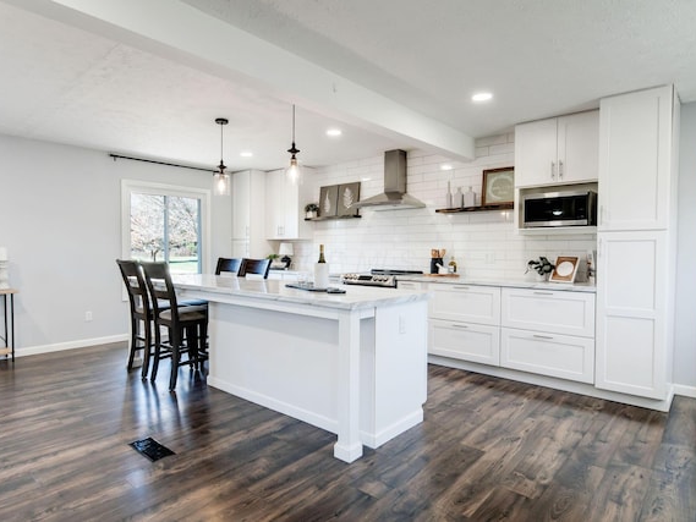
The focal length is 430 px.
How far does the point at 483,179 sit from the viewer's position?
4.64m

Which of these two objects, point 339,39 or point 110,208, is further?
point 110,208

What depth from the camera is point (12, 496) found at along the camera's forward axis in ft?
6.52

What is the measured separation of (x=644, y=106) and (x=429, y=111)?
1607 millimetres

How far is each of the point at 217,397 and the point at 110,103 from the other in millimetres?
2579

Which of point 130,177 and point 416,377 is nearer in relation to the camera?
point 416,377

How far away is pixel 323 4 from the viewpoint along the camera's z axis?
2.14m

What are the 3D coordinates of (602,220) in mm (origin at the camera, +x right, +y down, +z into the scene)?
(2031, -323, 3452)

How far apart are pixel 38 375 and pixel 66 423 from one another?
1.42m

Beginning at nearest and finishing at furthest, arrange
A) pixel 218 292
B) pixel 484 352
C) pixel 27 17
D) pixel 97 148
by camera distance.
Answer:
pixel 27 17
pixel 218 292
pixel 484 352
pixel 97 148

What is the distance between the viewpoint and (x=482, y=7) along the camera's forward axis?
85.8 inches

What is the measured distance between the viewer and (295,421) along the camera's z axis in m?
2.90

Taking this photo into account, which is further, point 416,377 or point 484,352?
point 484,352

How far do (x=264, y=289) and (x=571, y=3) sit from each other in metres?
2.48

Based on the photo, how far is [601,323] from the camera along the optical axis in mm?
3442

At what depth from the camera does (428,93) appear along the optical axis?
337 centimetres

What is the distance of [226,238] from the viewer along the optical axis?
6556 millimetres

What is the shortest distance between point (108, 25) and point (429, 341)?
370 cm

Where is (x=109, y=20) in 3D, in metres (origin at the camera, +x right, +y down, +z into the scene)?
(-1.05, -1.06, 1.85)

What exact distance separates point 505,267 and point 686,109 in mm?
1992

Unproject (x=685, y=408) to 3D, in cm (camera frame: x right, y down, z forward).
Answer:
(258, 113, 332)

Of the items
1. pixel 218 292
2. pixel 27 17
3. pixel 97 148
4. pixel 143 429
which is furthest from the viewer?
pixel 97 148

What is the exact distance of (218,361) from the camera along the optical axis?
11.7 feet
